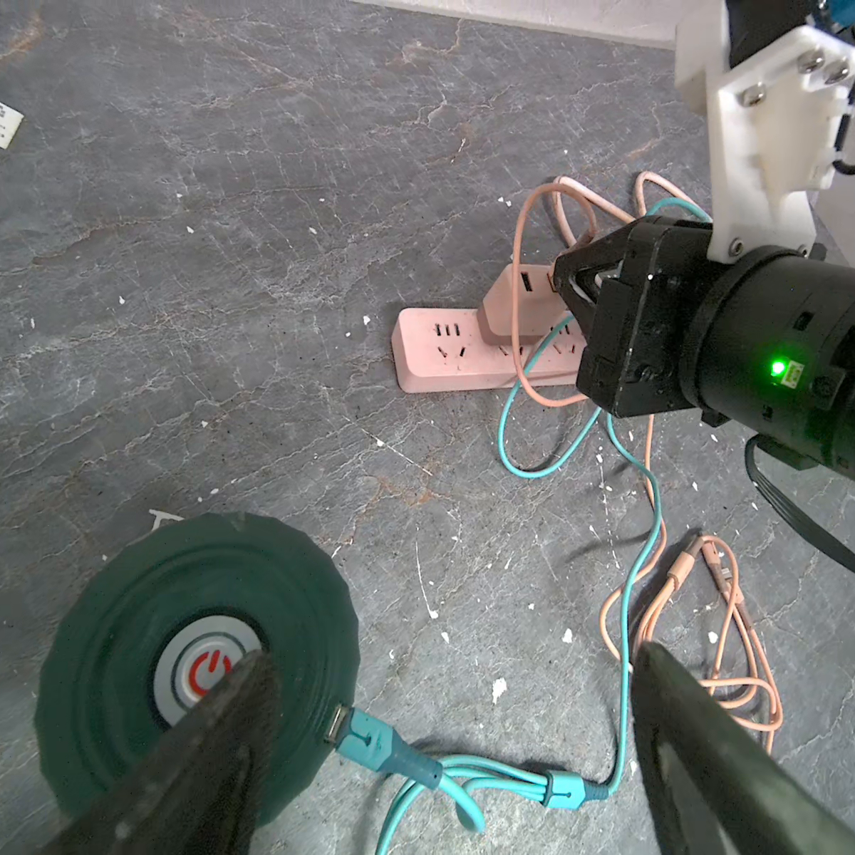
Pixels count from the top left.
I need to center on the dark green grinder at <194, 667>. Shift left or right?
left
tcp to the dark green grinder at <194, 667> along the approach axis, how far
Still 0.8 in.
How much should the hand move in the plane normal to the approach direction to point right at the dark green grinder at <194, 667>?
Go 2.6 in left and 0.9 in down.
